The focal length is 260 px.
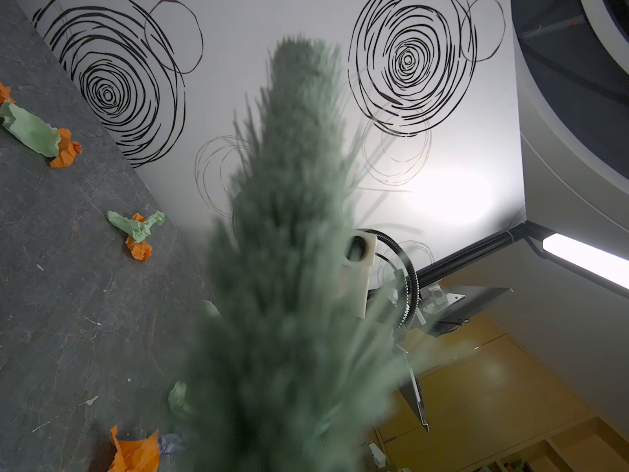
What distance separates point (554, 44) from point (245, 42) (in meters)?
2.366

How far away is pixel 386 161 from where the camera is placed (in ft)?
2.419

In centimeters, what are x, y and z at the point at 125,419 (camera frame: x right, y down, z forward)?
(-22.6, 20.5, 29.2)

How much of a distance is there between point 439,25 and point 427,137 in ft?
0.758

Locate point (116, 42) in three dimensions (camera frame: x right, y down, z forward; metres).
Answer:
(-0.413, -0.377, 0.517)

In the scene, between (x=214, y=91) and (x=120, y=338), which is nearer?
(x=120, y=338)

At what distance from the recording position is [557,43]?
6.384ft

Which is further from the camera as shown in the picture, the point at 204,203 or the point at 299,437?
the point at 204,203

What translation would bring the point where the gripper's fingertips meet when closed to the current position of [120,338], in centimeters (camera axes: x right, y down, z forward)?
(-25.5, 7.8, 24.1)

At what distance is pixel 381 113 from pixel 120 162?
0.614 metres

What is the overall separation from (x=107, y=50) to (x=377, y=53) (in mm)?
593

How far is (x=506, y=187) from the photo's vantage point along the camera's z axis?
85.2cm

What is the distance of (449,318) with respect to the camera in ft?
2.568

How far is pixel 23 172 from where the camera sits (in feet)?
0.980

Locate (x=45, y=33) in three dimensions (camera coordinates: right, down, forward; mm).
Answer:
(-541, -380, 485)

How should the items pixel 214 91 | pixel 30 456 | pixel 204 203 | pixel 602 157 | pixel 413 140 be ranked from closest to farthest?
1. pixel 30 456
2. pixel 214 91
3. pixel 204 203
4. pixel 413 140
5. pixel 602 157

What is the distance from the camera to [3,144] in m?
0.289

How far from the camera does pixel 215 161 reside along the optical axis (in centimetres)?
64.0

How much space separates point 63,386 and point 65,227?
0.189 metres

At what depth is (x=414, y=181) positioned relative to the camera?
77.9 cm

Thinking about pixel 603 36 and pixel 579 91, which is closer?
pixel 603 36

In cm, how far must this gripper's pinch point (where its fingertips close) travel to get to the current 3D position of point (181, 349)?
44.1

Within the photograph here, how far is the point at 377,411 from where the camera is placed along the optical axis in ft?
0.264

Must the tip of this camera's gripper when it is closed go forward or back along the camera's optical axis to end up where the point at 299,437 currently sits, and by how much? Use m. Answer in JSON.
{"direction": "back", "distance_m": 0.025}

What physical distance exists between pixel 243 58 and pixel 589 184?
7.819 ft

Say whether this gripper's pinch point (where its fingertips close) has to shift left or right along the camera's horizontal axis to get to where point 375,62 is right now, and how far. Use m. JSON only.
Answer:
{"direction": "right", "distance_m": 0.150}

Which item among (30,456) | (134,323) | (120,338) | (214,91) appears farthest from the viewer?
(214,91)
